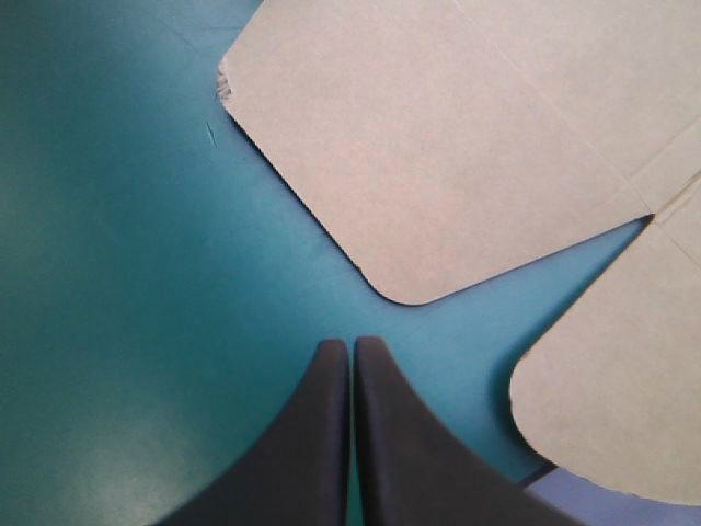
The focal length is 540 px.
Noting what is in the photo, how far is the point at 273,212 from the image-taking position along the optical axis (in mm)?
211

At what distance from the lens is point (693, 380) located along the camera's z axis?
19.0cm

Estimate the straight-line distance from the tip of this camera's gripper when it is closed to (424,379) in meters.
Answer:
0.082

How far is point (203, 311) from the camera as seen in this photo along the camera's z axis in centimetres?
20.3

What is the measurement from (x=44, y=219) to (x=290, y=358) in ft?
0.363

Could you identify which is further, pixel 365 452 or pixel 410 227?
pixel 410 227

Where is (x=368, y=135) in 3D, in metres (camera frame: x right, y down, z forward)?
(0.009, -0.040, 0.216)

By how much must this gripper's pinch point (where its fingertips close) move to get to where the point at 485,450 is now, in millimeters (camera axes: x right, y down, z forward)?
(47, 43, 68)

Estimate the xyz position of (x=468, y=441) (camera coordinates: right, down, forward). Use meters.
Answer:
(0.042, 0.071, 0.189)

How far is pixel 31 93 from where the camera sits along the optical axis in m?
0.224

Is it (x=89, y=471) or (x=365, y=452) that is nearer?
(x=365, y=452)

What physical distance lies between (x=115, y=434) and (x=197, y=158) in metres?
0.106

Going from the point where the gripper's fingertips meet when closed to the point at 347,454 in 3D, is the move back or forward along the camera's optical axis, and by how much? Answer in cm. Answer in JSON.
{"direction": "back", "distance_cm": 2.4}

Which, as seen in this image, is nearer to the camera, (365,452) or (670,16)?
(365,452)

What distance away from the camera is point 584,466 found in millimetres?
185

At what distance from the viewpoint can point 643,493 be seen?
18.3 cm

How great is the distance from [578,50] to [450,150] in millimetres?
68

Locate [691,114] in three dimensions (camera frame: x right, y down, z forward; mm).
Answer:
(135, -48, 214)

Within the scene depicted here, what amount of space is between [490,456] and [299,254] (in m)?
0.098

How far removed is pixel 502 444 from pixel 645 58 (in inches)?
6.35

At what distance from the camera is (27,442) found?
0.637 ft

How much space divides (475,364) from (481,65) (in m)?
0.119

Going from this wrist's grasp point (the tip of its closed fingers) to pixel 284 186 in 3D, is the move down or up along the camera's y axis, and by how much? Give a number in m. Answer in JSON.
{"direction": "up", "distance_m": 0.051}

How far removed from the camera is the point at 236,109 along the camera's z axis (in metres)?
0.221

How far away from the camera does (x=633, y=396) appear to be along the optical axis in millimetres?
190
